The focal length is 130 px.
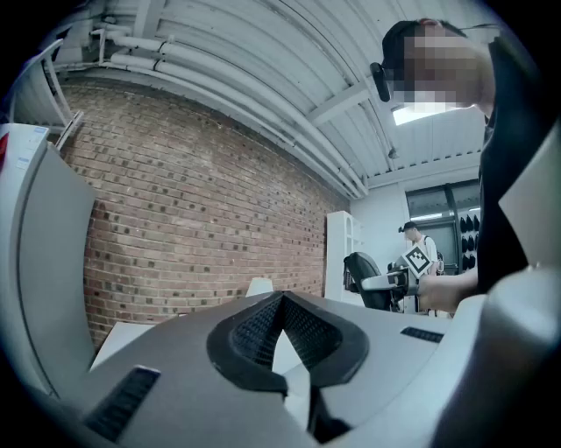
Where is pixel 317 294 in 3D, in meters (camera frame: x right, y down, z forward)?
(0.505, 0.963, 1.617)

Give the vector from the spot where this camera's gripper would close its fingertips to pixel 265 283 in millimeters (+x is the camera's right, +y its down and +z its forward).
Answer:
(-115, 381, 778)

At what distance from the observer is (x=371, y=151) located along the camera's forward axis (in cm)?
184.0

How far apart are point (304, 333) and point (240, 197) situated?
1118mm

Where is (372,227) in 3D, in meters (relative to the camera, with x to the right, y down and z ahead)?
(1.823, 0.075, 2.287)

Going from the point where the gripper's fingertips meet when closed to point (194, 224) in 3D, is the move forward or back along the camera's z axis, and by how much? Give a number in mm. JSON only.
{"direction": "forward", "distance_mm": 711}

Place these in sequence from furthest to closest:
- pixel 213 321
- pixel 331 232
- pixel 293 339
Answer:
pixel 331 232
pixel 293 339
pixel 213 321

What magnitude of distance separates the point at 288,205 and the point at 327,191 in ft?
3.467

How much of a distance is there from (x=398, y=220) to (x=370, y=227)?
0.558m

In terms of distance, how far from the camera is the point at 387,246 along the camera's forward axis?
201.7cm

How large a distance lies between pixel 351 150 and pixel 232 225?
2190 millimetres

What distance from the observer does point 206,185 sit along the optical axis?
2.973ft

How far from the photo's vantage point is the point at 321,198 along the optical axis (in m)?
1.971

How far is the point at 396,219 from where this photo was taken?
201.4 cm

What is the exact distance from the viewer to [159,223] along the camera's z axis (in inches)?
26.45

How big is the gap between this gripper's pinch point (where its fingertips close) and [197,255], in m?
0.920

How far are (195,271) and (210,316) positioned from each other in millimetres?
932

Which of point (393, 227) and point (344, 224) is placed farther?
point (393, 227)

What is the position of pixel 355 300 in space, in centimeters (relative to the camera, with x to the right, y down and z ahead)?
(91.5, 94.5, 134.6)

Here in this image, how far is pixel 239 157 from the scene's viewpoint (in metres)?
1.128

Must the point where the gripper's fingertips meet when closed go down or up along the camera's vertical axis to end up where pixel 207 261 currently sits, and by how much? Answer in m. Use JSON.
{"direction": "down", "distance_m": 0.216}

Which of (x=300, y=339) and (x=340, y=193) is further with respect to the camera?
(x=340, y=193)

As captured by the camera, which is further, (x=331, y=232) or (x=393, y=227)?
(x=393, y=227)

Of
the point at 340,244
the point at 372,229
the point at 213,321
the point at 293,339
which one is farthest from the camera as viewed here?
the point at 372,229

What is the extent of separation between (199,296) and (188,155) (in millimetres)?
1041

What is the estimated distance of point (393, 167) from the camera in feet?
6.727

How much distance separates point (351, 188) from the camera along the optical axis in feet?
7.318
